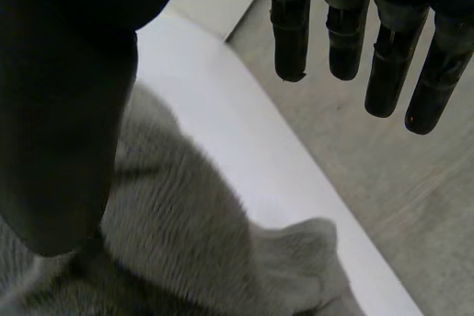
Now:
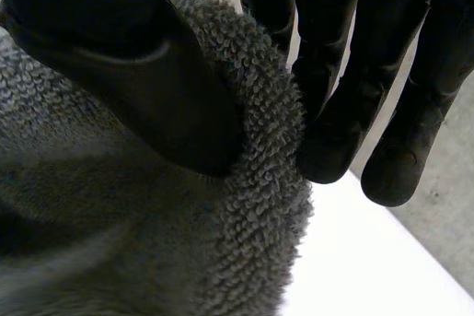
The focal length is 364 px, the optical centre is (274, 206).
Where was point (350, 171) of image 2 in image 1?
[396, 279]
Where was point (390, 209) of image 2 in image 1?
out of view
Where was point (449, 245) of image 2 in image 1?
out of view
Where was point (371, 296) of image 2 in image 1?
out of view
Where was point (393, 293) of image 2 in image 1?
out of view
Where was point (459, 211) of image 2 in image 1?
out of view
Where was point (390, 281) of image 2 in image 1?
out of view
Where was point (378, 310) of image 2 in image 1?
out of view
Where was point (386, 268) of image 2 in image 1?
out of view
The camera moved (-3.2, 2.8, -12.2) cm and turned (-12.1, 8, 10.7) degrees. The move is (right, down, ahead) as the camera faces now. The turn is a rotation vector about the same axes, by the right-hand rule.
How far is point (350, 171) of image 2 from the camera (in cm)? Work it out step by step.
In image 1: (396, 279)
Lens distortion: small
With the camera's turn undone = (396, 279) rotated by (12.1, -8, -10.7) degrees = (344, 182)
Disparity in y = 182 - 171 = 11 px
Pixels from centre = 182 - 206 = -24 px
Depth = (focal length · move down - pixels from centre · move ahead) / disparity = (364 · 2.8 - (-24) · (-12.2)) / 11 = (1019.2 - 292.8) / 11 = 726.4 / 11 = 66.0 cm
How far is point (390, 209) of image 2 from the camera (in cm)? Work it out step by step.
In image 1: out of view, so can't triangulate
Depth ≈ 64.8 cm
